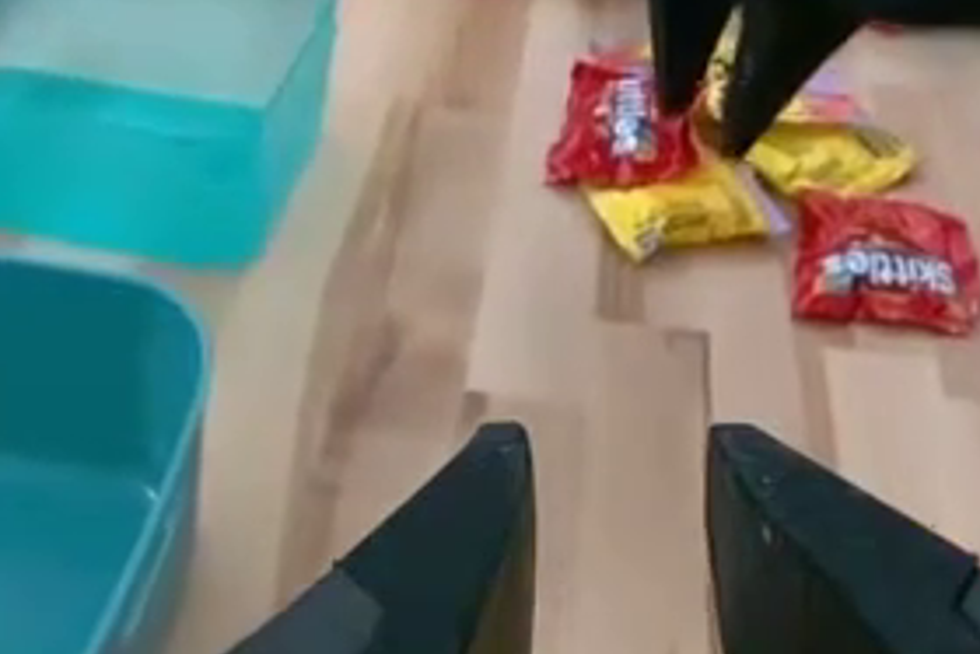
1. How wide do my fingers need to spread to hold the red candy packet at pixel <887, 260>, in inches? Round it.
3 inches
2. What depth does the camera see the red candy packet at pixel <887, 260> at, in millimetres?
455 millimetres
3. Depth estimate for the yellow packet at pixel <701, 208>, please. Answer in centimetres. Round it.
46 centimetres
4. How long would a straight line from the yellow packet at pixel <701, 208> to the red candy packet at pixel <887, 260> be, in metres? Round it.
0.08 metres
